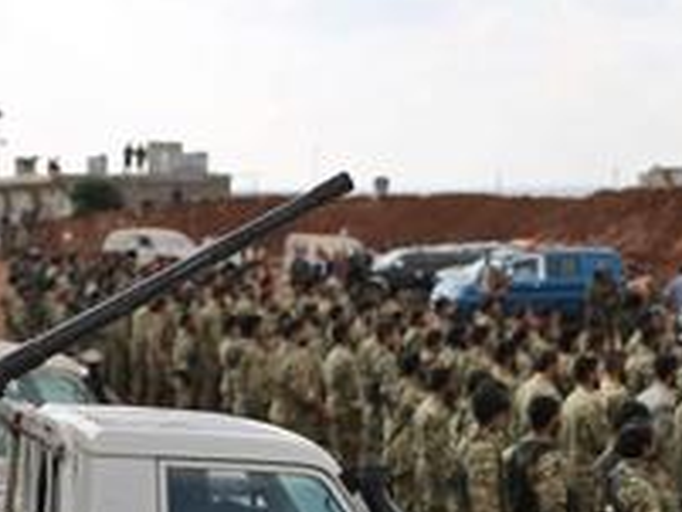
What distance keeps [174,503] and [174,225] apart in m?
64.4

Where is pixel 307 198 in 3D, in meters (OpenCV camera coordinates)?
(-0.10, -0.17, 6.08)

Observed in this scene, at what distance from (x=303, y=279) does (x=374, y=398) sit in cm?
1379

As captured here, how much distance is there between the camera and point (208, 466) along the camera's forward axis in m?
6.81

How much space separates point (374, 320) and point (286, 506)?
12.2 meters

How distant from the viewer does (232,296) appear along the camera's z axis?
2557 cm

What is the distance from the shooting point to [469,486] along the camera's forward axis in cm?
1248

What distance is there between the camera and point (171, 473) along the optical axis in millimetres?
6789

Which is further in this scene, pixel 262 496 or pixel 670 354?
pixel 670 354

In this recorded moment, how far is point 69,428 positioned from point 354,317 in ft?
44.8

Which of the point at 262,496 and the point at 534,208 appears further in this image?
the point at 534,208

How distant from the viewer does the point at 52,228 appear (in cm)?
7801

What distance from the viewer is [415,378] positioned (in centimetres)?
1507

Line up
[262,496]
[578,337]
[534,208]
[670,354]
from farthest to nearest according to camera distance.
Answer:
[534,208], [578,337], [670,354], [262,496]

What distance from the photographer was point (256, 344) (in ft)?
62.8

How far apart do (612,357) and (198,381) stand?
19.7ft

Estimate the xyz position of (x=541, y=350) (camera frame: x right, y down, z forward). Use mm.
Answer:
(1504, 717, 15347)

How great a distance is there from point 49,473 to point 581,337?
12.3 metres

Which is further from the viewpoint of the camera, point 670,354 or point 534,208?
point 534,208

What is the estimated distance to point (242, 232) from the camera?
19.3ft

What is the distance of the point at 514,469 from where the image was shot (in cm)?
1204

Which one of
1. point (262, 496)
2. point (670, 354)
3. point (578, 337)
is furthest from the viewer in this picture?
point (578, 337)

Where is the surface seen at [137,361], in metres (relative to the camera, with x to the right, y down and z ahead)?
(-2.43, 1.26, 24.11)
